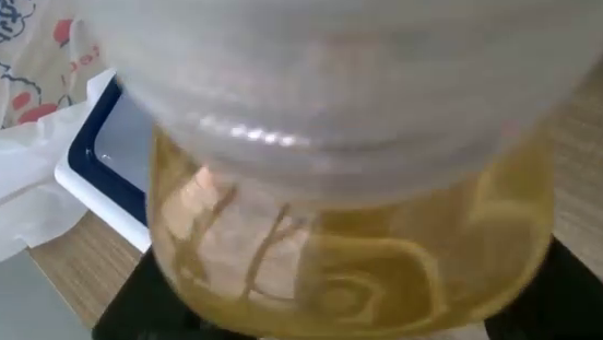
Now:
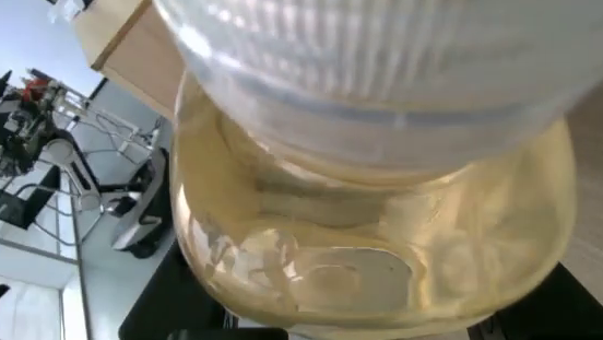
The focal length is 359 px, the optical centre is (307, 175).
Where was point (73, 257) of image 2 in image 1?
out of view
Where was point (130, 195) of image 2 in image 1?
out of view
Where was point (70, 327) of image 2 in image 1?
out of view
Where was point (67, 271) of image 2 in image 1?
out of view
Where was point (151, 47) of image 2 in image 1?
out of view
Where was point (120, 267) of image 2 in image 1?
out of view
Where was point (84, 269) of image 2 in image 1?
out of view
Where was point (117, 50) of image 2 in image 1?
out of view
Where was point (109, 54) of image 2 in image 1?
out of view
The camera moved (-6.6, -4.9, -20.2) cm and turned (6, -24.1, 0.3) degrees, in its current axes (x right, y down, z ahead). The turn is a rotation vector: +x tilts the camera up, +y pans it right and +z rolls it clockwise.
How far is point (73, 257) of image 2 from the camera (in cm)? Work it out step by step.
Match in image 1: out of view, so can't triangulate
Depth by eye ≈ 251.5 cm
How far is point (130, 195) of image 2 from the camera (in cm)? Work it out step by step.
Match in image 1: out of view, so can't triangulate
Depth by eye ≈ 198.5 cm
